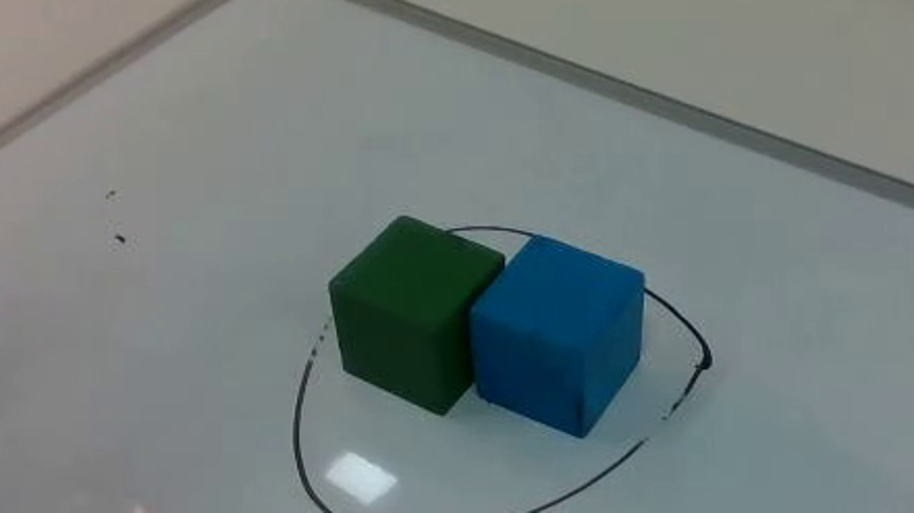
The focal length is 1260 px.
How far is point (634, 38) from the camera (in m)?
0.695
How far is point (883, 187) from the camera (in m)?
0.604
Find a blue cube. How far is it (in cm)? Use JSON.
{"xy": [557, 325], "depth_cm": 46.2}
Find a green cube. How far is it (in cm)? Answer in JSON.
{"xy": [404, 293], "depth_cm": 47.5}
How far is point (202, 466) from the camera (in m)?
0.489
